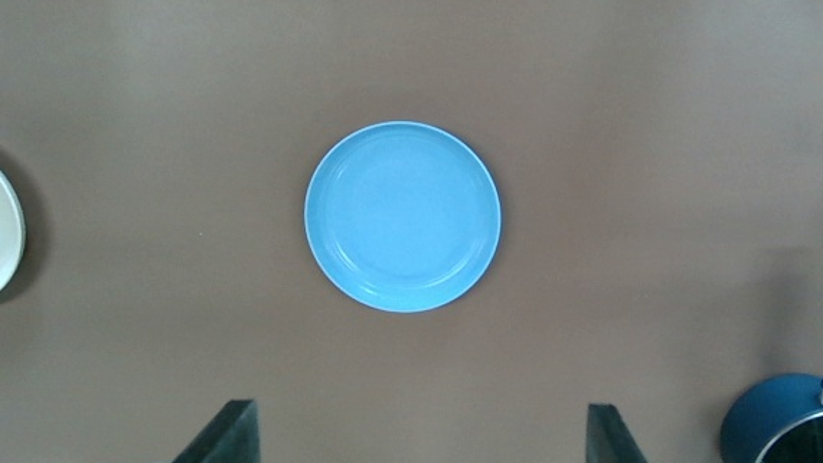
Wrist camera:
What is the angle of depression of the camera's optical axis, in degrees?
about 74 deg
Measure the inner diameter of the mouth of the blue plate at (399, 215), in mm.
about 185mm
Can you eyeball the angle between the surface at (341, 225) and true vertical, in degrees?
about 82 deg
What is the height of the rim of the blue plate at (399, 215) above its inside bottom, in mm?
about 10mm
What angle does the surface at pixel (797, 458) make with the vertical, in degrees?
about 83 deg
